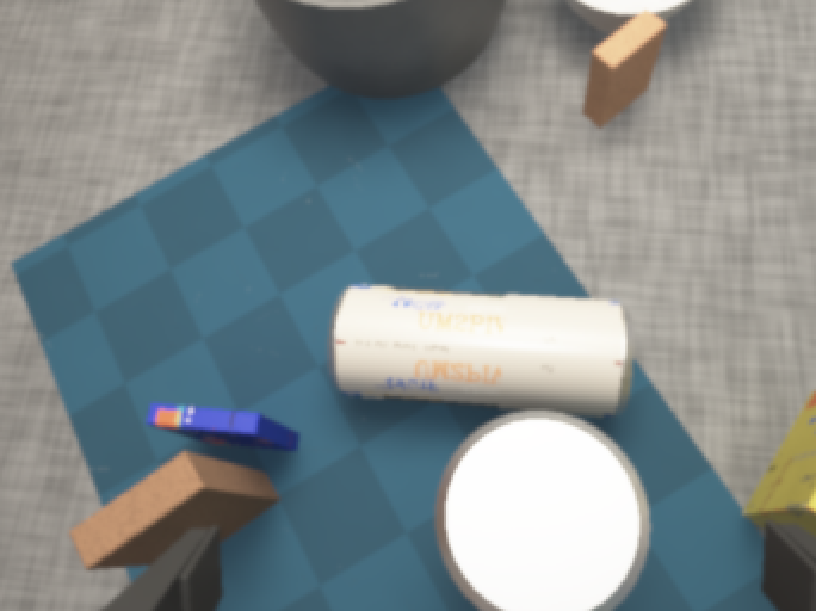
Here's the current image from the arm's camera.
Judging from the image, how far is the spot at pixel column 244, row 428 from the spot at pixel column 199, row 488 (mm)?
41
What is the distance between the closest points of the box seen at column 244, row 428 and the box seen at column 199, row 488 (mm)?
12
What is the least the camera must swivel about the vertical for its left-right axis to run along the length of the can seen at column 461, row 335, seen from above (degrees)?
7
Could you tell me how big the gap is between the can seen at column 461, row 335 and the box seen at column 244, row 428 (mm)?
30
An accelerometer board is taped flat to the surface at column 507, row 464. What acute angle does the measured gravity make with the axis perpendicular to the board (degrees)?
0
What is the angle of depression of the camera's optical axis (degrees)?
70
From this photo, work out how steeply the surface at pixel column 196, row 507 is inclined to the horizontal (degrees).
89
